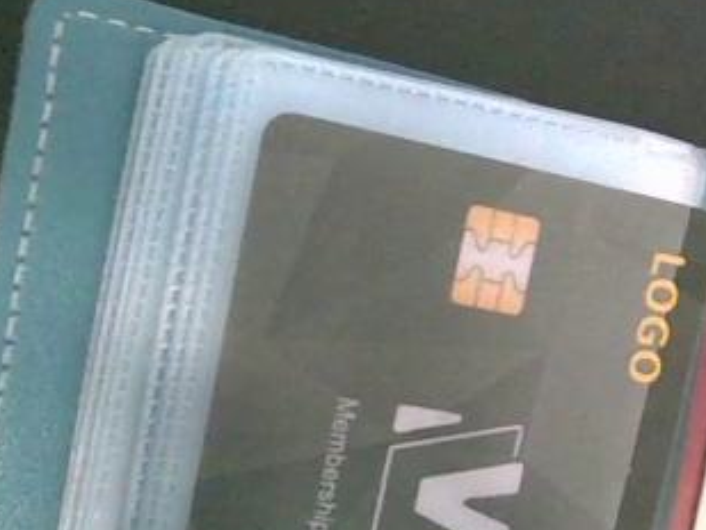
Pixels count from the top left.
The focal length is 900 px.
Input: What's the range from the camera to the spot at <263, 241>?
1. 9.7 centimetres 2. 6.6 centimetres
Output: 1
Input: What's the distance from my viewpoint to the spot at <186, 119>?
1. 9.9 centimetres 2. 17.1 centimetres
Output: 1
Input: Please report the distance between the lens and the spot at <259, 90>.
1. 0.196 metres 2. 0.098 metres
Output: 2
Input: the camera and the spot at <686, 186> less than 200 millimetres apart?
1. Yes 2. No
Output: 1
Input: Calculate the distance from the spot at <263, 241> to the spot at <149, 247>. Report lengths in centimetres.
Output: 1.3 centimetres
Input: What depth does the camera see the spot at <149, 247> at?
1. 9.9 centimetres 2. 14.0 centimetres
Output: 1
